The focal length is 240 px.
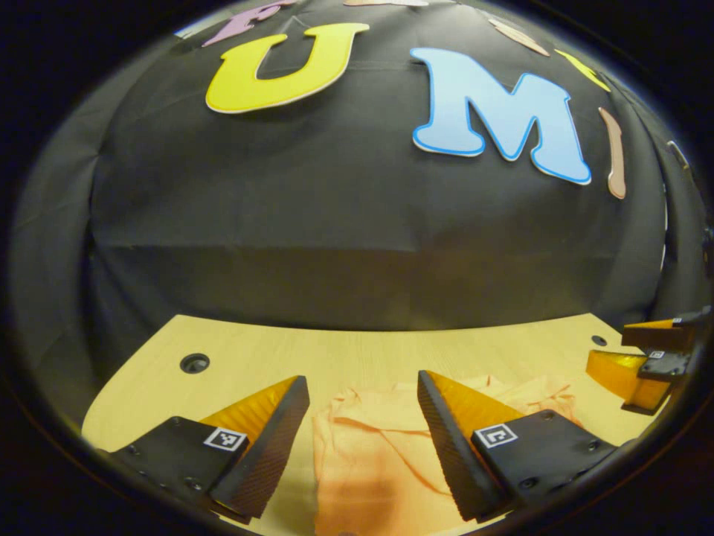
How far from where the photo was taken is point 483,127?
298 mm

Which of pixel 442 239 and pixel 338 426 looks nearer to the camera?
pixel 338 426

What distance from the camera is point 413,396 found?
0.27m

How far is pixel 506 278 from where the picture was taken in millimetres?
398

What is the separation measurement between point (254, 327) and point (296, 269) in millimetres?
168

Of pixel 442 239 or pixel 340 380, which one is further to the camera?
pixel 442 239

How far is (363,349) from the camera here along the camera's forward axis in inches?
15.41

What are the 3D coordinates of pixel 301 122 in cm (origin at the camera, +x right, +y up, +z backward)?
(-9.7, 28.5, -33.1)

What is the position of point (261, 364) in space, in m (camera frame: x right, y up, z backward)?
(-0.158, -0.177, -0.338)

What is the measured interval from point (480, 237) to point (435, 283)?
0.402ft

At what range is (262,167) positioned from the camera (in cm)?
35.4

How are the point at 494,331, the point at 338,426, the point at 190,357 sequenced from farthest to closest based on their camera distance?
1. the point at 494,331
2. the point at 190,357
3. the point at 338,426

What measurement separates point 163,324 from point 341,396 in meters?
0.53

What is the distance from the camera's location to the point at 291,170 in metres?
0.35

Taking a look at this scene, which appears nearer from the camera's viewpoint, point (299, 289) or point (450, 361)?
point (450, 361)

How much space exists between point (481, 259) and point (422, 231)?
125mm

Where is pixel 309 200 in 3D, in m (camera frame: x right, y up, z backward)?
(-0.077, 0.125, -0.368)

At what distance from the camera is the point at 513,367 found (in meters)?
0.32

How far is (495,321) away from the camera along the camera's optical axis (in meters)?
0.44

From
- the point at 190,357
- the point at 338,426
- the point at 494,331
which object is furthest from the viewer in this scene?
the point at 494,331

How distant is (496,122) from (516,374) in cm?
49.7

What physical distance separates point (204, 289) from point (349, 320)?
312 millimetres

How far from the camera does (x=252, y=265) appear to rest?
40.3cm
